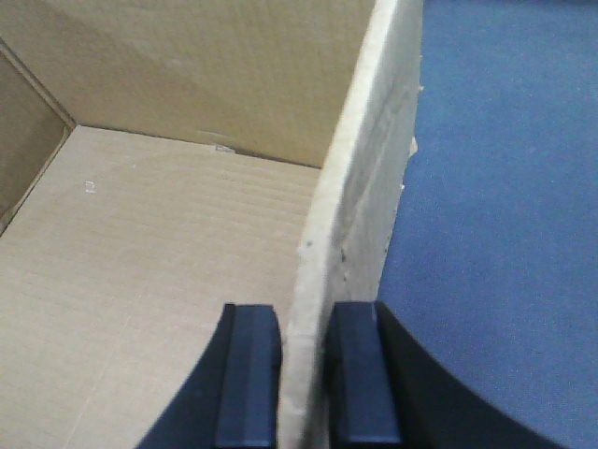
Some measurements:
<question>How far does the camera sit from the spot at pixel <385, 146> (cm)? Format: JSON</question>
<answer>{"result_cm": 16.6}</answer>
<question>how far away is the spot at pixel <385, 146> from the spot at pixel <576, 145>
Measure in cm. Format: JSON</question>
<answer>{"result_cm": 48.4}</answer>
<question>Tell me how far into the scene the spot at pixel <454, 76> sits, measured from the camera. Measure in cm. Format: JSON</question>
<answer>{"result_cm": 63.1}</answer>
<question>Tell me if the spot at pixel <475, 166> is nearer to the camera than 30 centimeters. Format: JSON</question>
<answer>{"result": false}</answer>
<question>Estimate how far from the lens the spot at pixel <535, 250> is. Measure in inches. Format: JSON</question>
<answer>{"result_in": 18.9}</answer>
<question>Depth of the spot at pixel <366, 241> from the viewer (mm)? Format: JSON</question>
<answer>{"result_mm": 166}</answer>
